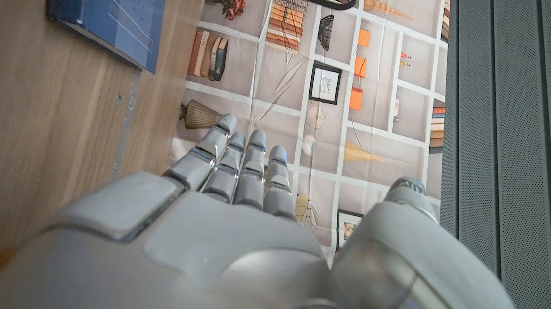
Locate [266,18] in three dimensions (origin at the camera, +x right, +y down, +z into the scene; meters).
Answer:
(-0.028, -0.373, 0.653)

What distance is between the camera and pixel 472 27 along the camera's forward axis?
1.442m

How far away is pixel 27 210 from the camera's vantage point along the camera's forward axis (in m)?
0.164

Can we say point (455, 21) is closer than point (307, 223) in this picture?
No

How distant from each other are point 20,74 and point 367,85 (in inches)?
29.73

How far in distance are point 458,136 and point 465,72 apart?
15.01 inches

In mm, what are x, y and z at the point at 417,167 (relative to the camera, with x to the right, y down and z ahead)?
(467, 39, 744)

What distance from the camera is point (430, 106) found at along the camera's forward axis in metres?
0.772

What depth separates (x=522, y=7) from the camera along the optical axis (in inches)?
47.86

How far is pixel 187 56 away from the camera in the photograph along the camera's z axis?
553 mm

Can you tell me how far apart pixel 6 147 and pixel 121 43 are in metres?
0.125

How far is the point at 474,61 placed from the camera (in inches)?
55.02

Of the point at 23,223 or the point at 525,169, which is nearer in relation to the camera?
the point at 23,223

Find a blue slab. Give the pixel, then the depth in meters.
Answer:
(109,10), 0.187 meters

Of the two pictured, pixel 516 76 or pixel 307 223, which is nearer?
pixel 307 223

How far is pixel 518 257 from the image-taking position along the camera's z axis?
3.515 ft

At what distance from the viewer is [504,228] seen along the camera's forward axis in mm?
1142

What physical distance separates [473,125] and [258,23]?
1.418m
